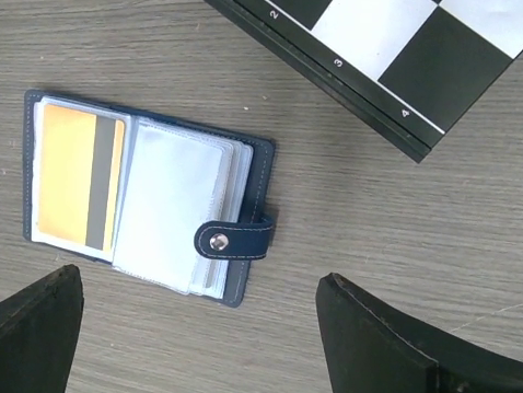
Question: To grasp the card holder, what opening width is needed? Answer in a sentence.
Answer: It measures about 0.10 m.

Question: What's the range from the camera to the card holder? Answer in a sentence.
Answer: It's roughly 0.28 m from the lens.

